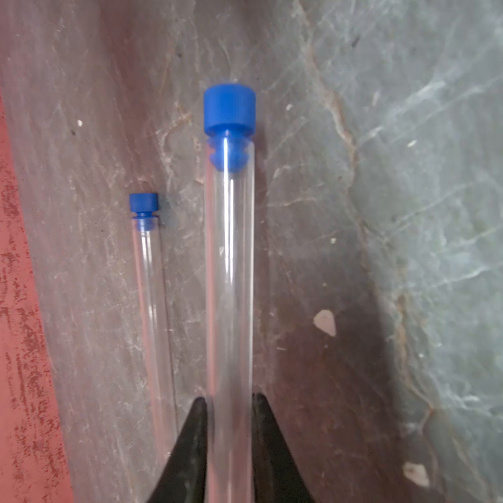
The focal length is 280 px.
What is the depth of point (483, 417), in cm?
7.4
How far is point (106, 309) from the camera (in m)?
0.249
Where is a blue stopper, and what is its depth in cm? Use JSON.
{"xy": [229, 100], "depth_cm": 8.1}
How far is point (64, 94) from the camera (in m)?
0.258
